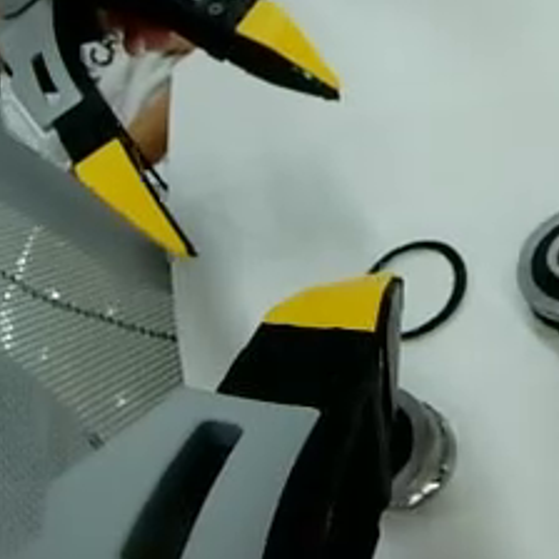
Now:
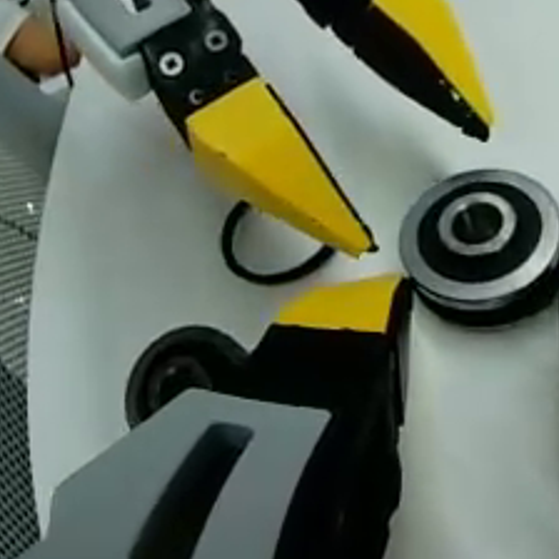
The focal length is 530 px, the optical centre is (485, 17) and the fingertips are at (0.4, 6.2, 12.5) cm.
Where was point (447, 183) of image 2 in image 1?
[549, 222]
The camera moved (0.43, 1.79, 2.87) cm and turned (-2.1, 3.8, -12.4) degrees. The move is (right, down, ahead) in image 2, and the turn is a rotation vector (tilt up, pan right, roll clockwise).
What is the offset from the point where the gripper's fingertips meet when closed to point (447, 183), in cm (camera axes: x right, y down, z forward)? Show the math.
Same point in image 1: (549, 222)
Lens distortion: too large to triangulate
Depth ≈ 14.0 cm
Right of the camera ≈ -1.0 cm
Down from the camera ≈ 4.6 cm
From the fingertips = (right, down, depth) − fingertips = (-1.0, 4.6, 14.0) − (0.4, 6.2, 12.5) = (-1.4, -1.6, 1.5) cm
If I closed now, would that point be between the fingertips? maybe
